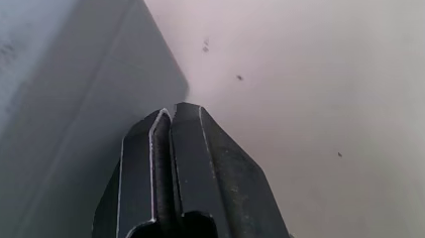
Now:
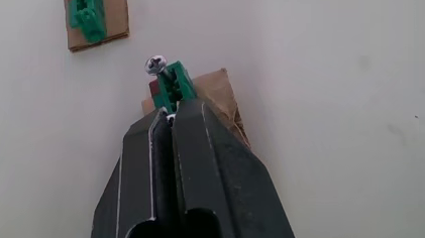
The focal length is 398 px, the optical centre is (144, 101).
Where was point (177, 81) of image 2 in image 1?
moved
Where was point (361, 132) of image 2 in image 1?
out of view
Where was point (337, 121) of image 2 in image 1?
out of view
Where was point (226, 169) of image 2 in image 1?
on the gripper
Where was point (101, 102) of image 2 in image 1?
out of view
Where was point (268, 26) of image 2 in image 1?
out of view
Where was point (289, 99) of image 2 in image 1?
out of view
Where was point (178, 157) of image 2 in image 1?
on the gripper
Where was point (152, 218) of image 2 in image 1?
on the gripper
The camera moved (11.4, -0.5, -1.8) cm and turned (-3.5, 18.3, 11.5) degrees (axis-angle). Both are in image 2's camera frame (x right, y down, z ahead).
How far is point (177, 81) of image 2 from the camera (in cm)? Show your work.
Same point in image 1: it moved, so can't triangulate
Estimated depth ≈ 10.7 cm
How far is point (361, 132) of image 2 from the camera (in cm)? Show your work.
Same point in image 1: out of view, so can't triangulate
Estimated depth ≈ 11.1 cm
